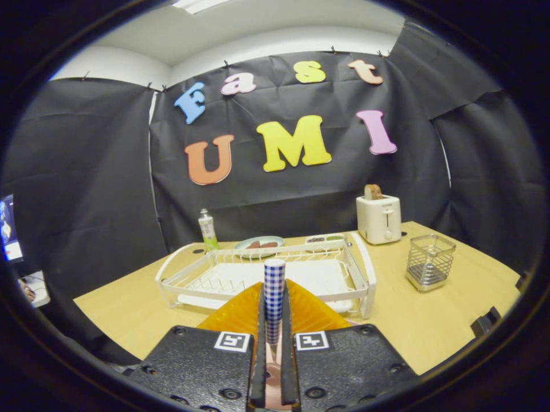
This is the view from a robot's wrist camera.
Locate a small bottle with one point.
[207, 229]
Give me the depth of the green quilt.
The camera can't see the green quilt from here.
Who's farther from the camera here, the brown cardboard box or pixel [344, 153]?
I don't see any brown cardboard box in this image.
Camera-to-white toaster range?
It's 51.4 centimetres away.
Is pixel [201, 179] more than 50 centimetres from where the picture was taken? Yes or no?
yes
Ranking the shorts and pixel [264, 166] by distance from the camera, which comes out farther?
This photo doesn't show any shorts.
